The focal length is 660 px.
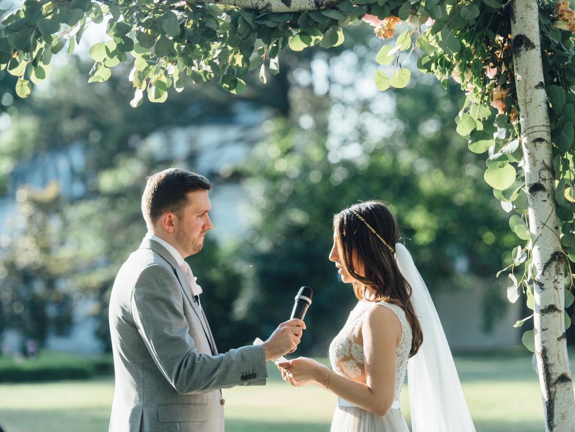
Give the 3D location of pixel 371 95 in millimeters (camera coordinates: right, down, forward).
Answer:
(3132, -4508, 24673)

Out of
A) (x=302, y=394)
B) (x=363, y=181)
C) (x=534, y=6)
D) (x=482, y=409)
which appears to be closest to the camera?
(x=534, y=6)

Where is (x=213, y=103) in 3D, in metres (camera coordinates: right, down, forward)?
(-2.77, -4.20, 24.67)

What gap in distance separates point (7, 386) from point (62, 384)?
1.31 metres

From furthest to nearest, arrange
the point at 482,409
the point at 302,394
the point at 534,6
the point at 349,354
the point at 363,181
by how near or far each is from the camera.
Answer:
the point at 363,181 → the point at 302,394 → the point at 482,409 → the point at 349,354 → the point at 534,6

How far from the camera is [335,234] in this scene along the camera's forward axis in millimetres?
3210

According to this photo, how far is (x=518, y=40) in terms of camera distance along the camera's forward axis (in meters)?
2.62

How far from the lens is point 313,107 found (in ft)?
81.8

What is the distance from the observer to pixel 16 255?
2262 cm

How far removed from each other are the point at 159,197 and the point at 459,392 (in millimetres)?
1810

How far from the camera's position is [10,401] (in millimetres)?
13034

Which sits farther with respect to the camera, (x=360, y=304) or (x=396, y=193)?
(x=396, y=193)

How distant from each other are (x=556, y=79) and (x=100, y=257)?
2491 centimetres

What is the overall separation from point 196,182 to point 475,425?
7121 mm

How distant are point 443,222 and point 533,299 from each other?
20.4m

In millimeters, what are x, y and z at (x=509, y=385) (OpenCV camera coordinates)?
(4387, 3350, 13047)

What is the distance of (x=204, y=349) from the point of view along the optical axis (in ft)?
9.21

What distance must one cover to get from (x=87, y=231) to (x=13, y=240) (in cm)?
323

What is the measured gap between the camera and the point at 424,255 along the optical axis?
2242 centimetres

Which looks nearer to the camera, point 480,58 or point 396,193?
point 480,58

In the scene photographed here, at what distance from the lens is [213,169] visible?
27234 millimetres

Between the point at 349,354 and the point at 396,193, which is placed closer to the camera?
the point at 349,354

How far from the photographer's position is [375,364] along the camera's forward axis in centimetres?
283
